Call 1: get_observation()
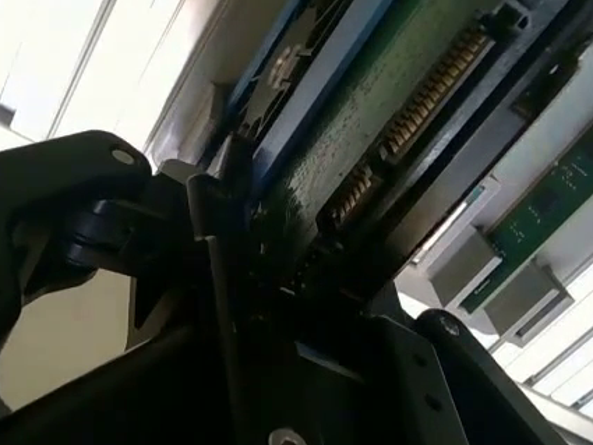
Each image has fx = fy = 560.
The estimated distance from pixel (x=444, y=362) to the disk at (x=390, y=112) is 5.0 centimetres.
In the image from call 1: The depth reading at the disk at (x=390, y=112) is 10.5 centimetres.
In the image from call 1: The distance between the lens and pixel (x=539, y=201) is 25.2 centimetres.
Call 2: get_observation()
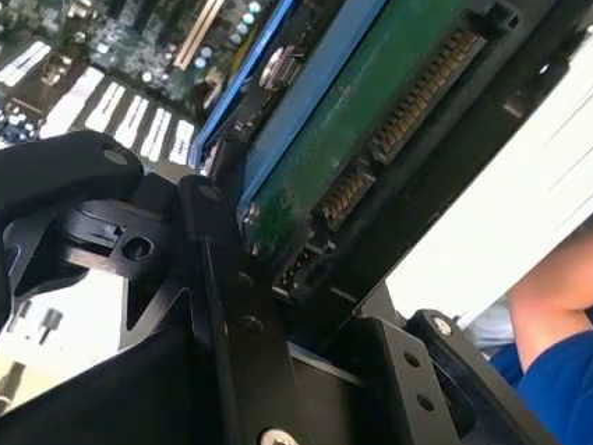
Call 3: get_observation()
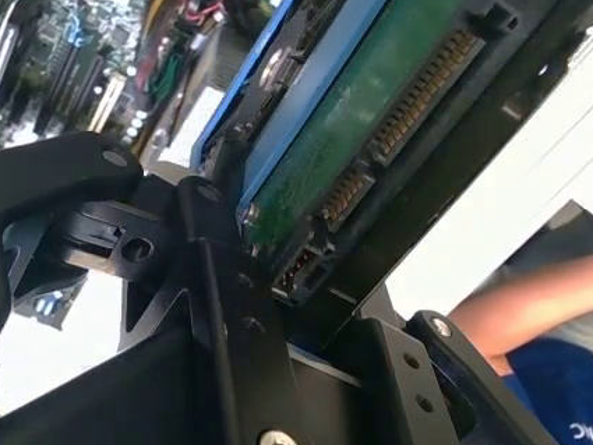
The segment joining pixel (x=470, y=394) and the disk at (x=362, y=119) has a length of 5.8 centimetres.
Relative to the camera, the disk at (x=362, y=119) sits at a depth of 10.2 centimetres.
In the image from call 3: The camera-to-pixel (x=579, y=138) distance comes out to 53.2 centimetres.
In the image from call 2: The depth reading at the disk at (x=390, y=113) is 9.6 centimetres.
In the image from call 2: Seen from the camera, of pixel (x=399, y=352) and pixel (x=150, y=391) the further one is pixel (x=399, y=352).
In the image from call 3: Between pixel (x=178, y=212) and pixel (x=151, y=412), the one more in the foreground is pixel (x=151, y=412).
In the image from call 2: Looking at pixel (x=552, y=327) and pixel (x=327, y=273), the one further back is pixel (x=552, y=327).
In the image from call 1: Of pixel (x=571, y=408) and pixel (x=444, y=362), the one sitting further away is pixel (x=571, y=408).
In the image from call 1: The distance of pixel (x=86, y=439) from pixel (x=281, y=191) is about 7.5 centimetres.
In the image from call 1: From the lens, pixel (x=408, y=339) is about 10.5 centimetres away.
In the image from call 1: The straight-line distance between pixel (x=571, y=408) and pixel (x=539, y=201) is 17.3 centimetres.
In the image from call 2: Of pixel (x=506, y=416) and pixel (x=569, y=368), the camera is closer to pixel (x=506, y=416).
